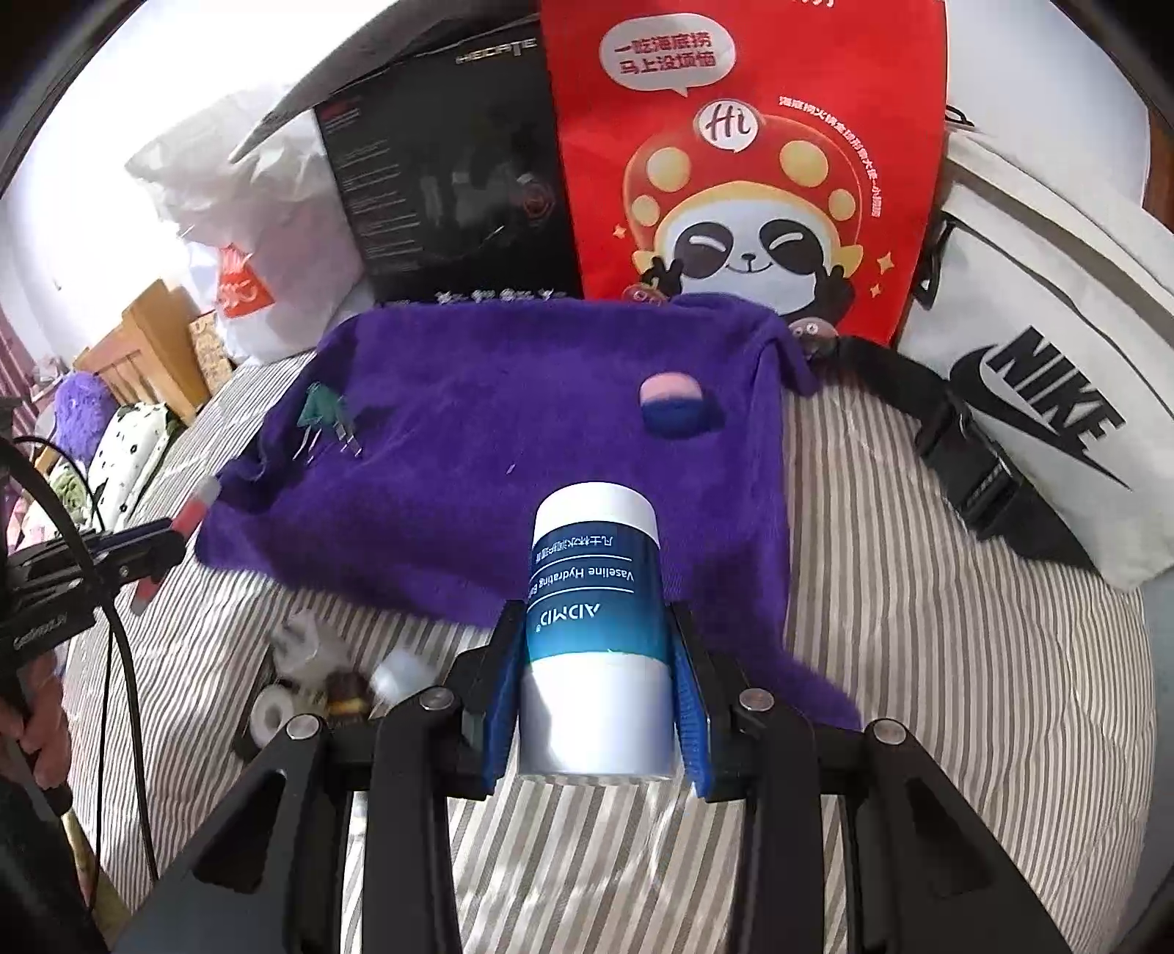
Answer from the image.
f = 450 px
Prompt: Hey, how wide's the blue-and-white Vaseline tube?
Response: About 3.2 centimetres.

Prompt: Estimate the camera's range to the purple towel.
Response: It's roughly 26.7 centimetres from the lens.

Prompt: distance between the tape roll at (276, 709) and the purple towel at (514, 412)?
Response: That's roughly 21.1 centimetres.

